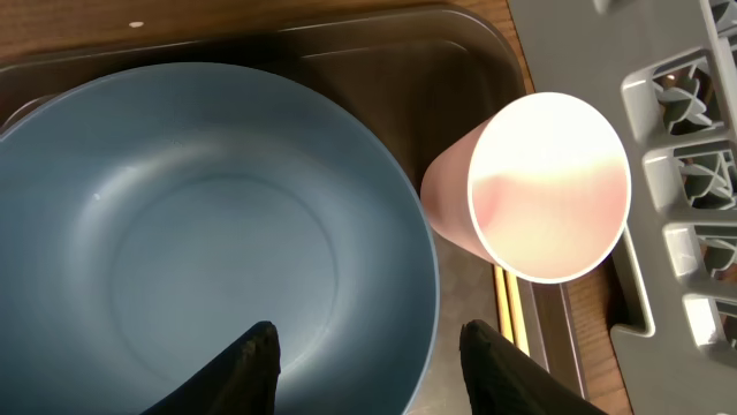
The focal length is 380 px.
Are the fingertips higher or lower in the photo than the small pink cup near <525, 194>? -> In the photo, the fingertips appear lower than the small pink cup near <525, 194>.
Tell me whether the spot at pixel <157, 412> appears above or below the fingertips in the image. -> The spot at pixel <157, 412> appears below the fingertips in the image.
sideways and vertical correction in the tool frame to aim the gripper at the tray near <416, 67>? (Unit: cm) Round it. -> Shift 3 cm right and 5 cm up.
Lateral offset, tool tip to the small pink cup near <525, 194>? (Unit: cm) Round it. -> Roughly 9 cm right.
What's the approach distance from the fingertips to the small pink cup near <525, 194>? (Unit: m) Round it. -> Approximately 0.12 m.
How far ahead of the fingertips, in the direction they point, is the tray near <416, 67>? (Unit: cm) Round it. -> Roughly 17 cm ahead of the tips.
